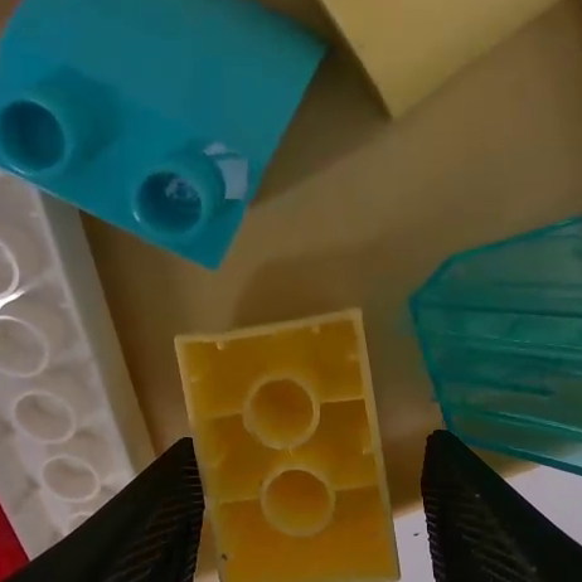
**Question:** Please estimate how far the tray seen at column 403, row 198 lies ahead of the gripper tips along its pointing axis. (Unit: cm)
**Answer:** 1.6 cm.

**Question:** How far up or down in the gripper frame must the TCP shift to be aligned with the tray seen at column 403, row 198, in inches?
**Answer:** Up: 1.9 in.

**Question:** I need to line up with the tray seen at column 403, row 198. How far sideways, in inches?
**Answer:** Right: 0.6 in.

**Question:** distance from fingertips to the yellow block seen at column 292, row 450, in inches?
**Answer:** 0.6 in.

